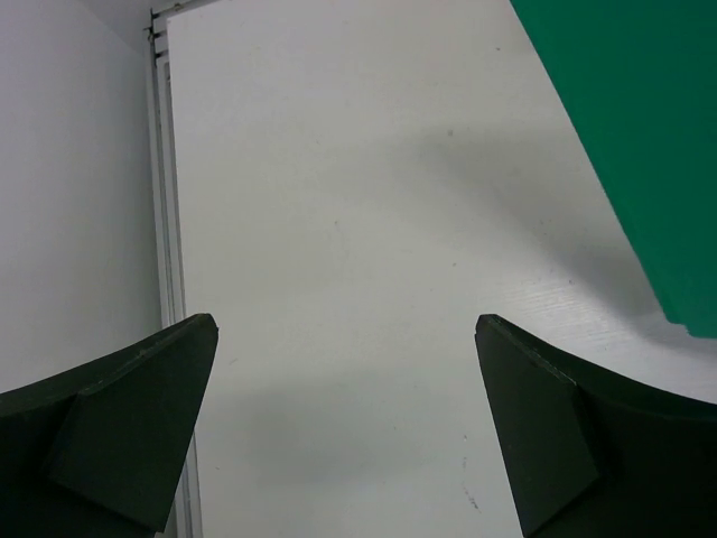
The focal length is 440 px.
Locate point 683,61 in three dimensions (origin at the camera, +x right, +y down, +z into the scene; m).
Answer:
(0.126, -0.084, 0.170)

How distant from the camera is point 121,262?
0.533 meters

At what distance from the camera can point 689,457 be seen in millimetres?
53

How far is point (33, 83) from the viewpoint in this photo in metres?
0.462

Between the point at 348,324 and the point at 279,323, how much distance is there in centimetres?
7.1

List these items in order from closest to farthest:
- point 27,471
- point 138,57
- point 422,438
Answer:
point 27,471 < point 422,438 < point 138,57

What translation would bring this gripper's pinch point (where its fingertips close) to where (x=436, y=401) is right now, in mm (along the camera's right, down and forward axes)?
(72, 96, 239)

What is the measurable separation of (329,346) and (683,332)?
11.86 inches

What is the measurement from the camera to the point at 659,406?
6.9cm

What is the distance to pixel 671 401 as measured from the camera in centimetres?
7.2

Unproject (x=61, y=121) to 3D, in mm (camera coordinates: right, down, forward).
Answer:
(-338, -173, 486)

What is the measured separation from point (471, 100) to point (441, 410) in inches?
11.63

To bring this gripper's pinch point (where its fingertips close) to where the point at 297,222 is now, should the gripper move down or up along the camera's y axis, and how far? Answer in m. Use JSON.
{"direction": "up", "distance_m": 0.070}

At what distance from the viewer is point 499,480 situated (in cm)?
36.7

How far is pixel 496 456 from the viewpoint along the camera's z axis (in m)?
0.371

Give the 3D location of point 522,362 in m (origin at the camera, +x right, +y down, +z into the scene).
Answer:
(0.040, 0.022, 0.108)

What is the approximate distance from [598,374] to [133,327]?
1.817 ft

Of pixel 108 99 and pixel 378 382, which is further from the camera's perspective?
pixel 108 99

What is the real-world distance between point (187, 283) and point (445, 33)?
14.65 inches

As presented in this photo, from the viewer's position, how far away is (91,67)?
0.549 meters

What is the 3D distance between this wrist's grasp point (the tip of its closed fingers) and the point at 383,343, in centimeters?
26.4

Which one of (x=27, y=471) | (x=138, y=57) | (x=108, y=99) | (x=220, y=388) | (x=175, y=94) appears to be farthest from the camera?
(x=138, y=57)

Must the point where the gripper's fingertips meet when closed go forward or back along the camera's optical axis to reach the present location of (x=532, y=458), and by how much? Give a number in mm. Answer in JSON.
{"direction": "back", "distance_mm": 48}

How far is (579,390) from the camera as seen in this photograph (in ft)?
0.265

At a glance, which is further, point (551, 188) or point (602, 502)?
point (551, 188)

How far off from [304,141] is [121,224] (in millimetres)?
266

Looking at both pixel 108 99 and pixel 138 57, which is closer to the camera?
pixel 108 99
